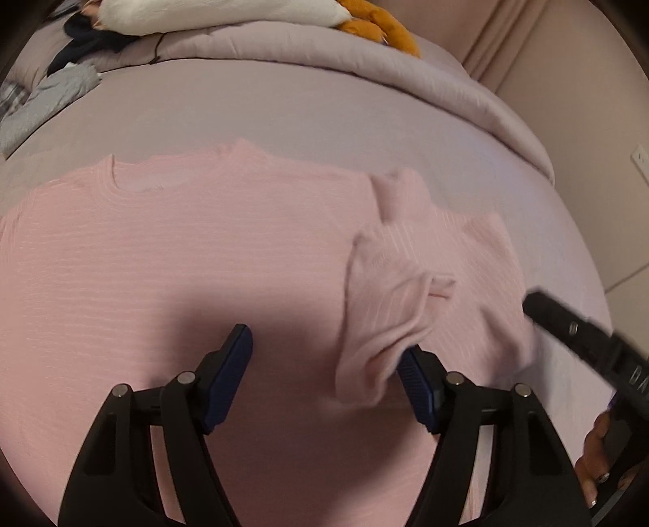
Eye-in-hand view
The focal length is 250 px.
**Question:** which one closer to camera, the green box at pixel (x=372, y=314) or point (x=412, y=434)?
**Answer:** Green box not visible.

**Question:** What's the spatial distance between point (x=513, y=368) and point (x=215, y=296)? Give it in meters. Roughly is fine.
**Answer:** 0.21

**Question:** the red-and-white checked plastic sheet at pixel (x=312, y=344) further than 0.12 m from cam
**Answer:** No red-and-white checked plastic sheet in this image.

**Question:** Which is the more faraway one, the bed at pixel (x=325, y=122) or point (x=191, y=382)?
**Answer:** bed at pixel (x=325, y=122)

